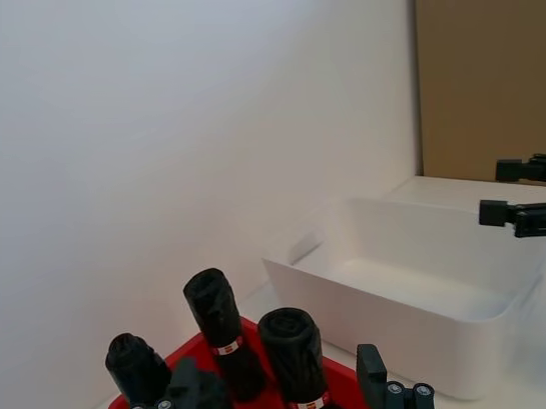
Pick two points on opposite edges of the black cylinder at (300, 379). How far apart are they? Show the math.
Actual span ≈ 3.6 cm
Endpoints: (280, 386), (322, 372)
Apparent span = √((322 − 280)² + (386 − 372)²) = 44 px
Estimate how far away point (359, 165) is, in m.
0.780
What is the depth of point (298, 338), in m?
0.291
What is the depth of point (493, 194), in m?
0.754
